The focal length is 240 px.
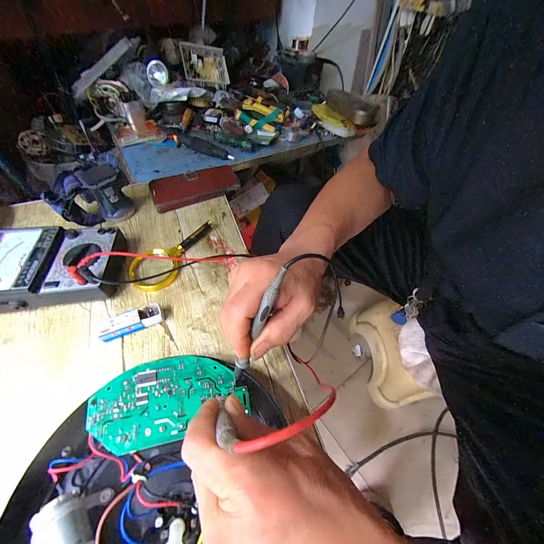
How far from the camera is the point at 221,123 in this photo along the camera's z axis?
65.8 cm

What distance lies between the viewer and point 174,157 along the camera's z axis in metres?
0.56

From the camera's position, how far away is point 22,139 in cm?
68.7

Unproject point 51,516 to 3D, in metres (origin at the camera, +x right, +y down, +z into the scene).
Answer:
(-0.157, 0.174, 0.172)

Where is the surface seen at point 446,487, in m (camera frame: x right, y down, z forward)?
(0.439, 0.543, 0.609)

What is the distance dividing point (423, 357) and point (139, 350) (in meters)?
0.53

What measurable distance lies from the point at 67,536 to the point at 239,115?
0.77m

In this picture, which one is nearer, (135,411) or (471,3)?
(135,411)

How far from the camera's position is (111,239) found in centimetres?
35.3

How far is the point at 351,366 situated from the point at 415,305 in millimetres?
371

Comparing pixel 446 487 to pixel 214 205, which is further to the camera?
pixel 446 487

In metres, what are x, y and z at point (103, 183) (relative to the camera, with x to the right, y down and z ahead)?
(-0.259, -0.136, 0.370)

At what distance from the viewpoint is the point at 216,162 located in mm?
568

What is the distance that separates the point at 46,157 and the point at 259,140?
62.4cm

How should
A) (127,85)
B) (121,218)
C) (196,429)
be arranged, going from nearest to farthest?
(196,429) → (121,218) → (127,85)

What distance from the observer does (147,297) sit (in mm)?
342

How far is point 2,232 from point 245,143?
474 mm

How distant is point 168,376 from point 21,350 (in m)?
0.21

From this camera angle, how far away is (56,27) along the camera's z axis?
0.54m

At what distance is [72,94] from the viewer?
574 mm

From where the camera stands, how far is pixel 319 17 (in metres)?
0.80

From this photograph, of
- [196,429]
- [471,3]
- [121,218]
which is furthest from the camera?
[471,3]

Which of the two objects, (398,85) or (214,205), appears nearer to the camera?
(214,205)
